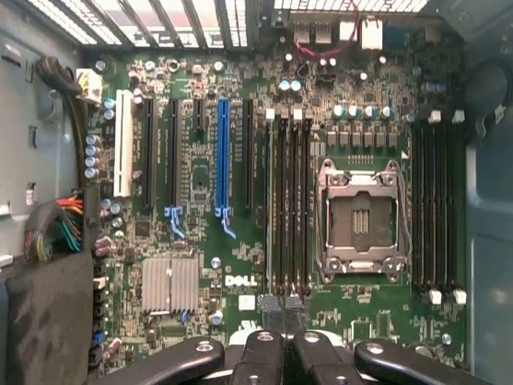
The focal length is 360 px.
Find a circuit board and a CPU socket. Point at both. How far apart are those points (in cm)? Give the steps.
Circuit board: at (200, 227), depth ≈ 30.4 cm
CPU socket: at (359, 235), depth ≈ 30.4 cm
Gap in the image plane ≈ 13.4 cm
Depth gap = 30.4 - 30.4 = 0.0 cm
Distance = √(gap in the image plane² + depth gap²) = √(13.4² + 0.0²) = 13.4 cm
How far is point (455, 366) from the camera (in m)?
0.30
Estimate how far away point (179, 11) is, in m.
0.24
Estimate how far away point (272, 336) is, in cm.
9.9
